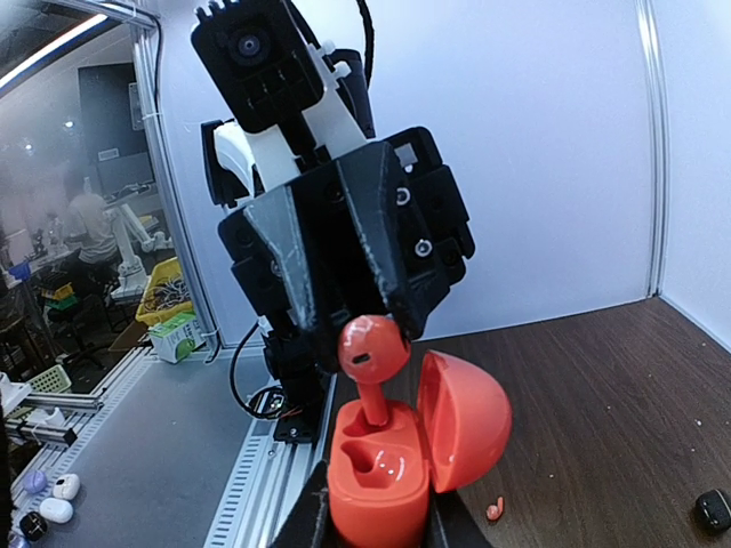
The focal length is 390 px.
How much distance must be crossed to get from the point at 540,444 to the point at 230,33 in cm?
52.1

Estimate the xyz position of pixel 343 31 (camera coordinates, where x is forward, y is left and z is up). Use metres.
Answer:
(0.595, 0.049, 0.425)

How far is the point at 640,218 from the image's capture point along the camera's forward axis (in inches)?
27.32

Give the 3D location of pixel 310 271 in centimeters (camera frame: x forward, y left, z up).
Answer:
(9.8, 1.5, 0.0)

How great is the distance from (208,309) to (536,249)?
0.698 meters

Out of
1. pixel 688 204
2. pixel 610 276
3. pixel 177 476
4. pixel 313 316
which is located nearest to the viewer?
pixel 313 316

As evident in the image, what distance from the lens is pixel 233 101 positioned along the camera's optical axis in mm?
127

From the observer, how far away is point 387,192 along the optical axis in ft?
0.368

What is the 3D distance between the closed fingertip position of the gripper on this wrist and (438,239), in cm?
10.7

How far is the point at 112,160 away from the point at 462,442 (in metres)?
0.923

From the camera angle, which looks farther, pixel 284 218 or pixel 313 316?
pixel 284 218

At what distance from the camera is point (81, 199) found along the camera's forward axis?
267.4 centimetres

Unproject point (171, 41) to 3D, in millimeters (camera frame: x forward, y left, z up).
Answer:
(601, 392, 454)

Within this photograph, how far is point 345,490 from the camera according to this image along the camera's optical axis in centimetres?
6.6

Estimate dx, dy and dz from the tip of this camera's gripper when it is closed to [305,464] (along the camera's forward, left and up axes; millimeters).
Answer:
(383, 90, -205)

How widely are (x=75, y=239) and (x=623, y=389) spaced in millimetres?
3768

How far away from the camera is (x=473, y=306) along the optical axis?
30.31 inches

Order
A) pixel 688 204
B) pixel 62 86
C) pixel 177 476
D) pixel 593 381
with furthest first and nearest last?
pixel 62 86
pixel 688 204
pixel 593 381
pixel 177 476

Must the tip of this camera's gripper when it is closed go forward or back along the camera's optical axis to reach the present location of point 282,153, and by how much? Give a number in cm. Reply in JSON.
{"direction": "forward", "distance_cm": 6.8}

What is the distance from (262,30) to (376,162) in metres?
0.064

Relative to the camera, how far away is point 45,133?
97.88 inches

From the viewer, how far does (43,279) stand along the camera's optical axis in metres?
2.624

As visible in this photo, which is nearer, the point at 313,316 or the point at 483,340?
the point at 313,316

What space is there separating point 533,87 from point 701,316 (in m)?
0.563

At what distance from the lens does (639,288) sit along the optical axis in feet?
2.445

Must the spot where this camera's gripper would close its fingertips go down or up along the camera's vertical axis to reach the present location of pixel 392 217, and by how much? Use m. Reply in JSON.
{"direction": "up", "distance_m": 0.070}

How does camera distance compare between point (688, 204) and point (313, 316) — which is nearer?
point (313, 316)
